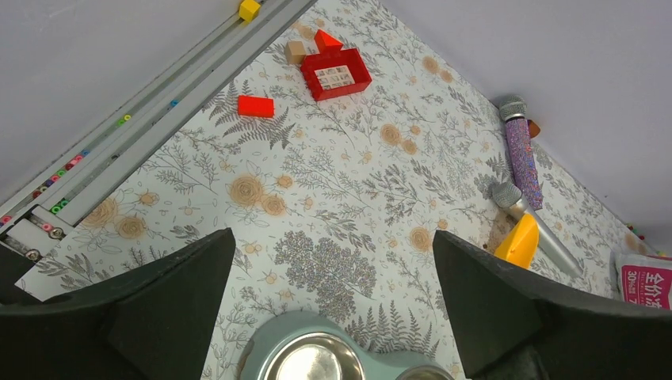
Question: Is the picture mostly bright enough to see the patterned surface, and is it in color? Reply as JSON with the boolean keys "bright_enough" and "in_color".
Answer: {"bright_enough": true, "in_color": true}

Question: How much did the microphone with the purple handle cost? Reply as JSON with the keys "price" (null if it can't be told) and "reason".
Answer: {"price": null, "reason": "The photo doesn't show what the microphone cost."}

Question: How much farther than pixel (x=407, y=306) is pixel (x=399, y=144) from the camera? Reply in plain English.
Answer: My estimate is 8.2 cm.

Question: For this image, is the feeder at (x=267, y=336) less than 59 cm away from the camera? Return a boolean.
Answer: True

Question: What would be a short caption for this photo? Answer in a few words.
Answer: Gripper above scattered items on floral surface

